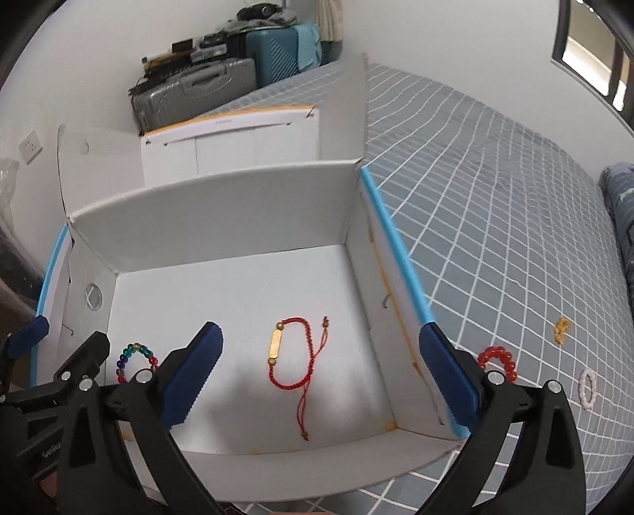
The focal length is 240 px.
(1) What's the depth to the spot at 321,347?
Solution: 228mm.
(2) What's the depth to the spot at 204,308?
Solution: 242mm.
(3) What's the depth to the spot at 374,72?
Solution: 798mm.
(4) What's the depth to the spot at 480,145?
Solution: 572mm.
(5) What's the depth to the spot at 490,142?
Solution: 592mm.
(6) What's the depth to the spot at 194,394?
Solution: 72mm.
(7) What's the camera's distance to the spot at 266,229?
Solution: 253mm.
